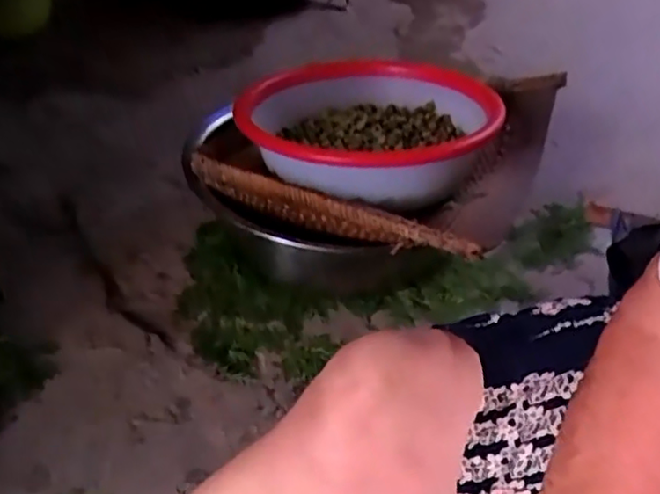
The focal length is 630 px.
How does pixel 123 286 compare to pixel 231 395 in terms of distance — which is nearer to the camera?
pixel 231 395

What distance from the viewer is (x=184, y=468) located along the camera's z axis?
69.5 cm

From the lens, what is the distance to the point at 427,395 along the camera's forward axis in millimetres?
330

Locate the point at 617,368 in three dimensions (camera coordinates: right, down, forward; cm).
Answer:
(13.6, 5.8, 29.8)

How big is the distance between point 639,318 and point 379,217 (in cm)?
41.0

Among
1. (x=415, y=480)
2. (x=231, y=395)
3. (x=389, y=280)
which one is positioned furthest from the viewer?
(x=389, y=280)

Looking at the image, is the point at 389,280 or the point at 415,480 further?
the point at 389,280

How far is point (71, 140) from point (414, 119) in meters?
0.651

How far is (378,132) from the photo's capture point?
87.8 centimetres

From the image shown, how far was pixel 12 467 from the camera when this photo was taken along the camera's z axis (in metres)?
0.685

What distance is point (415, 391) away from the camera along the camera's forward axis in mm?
331

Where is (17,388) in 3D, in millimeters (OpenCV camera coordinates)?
(-379, 172, 763)

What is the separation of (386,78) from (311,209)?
378mm

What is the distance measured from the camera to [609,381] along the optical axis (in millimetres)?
296

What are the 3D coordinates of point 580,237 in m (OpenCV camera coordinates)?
(0.418, -0.015, 1.052)

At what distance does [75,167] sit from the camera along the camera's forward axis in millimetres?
1179

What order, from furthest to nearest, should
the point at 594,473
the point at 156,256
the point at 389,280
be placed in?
the point at 156,256 > the point at 389,280 > the point at 594,473

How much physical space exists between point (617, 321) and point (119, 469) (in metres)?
0.573

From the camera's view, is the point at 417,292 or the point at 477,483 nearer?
the point at 477,483

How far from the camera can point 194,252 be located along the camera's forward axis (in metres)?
0.959

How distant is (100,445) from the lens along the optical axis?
2.345 ft

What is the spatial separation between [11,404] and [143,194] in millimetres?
485

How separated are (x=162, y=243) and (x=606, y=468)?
2.701ft
